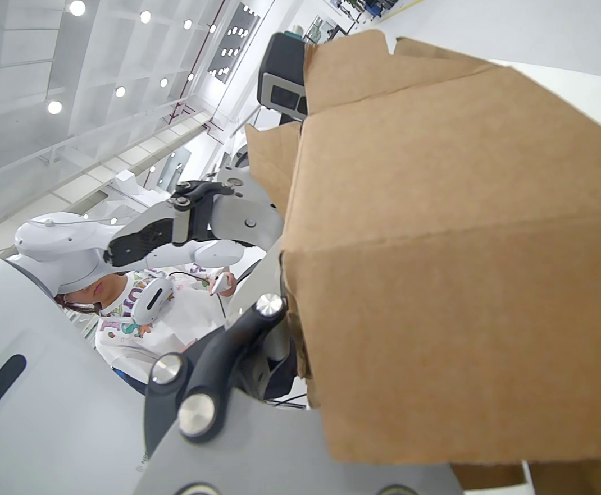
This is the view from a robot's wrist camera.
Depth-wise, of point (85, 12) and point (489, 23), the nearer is point (489, 23).
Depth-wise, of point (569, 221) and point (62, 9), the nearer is point (569, 221).
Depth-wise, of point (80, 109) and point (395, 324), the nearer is point (395, 324).
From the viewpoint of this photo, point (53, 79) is 12 feet away.
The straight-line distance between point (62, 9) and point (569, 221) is 17 feet.
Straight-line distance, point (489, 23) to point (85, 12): 16 feet.
